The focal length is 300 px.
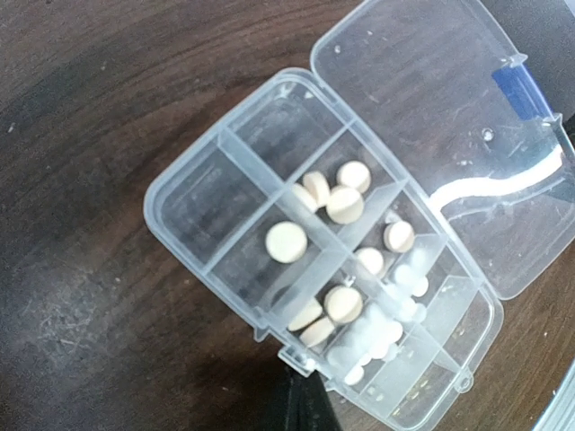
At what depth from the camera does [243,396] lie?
0.091m

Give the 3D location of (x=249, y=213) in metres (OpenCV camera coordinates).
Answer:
(-0.014, -0.004, 0.093)

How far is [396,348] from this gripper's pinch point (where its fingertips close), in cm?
3.7

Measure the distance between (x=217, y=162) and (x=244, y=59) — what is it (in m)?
0.041

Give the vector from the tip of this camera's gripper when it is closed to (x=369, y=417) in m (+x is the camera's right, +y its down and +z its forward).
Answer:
(0.029, 0.025, 0.010)

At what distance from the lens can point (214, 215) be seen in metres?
0.091

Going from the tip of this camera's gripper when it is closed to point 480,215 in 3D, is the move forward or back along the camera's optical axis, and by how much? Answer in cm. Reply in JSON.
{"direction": "forward", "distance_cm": 3.1}

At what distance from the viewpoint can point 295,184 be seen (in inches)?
3.60

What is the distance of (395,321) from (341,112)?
0.240ft

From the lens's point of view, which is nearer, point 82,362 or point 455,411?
point 82,362

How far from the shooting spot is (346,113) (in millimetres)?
90

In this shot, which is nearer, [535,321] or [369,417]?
[369,417]

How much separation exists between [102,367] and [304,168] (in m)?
0.093

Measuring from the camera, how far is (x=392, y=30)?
0.118m

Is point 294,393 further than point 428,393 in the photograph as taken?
No

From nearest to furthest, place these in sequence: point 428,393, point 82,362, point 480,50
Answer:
point 82,362
point 428,393
point 480,50

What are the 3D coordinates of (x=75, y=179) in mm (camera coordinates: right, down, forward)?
(-71, -15, 80)

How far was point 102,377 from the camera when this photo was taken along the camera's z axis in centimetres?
7.8

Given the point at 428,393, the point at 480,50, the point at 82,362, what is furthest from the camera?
the point at 480,50

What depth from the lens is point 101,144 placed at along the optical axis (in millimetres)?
83

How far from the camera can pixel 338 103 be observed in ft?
0.294

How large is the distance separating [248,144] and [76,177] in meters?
0.058

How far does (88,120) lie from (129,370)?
8.4 centimetres

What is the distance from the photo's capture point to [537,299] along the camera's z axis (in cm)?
13.8

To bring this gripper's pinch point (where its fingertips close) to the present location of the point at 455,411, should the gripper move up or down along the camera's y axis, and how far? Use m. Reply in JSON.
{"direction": "down", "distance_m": 0.040}

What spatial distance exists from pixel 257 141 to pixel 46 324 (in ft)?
0.311

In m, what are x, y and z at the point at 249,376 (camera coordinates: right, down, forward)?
(-0.015, 0.051, 0.092)
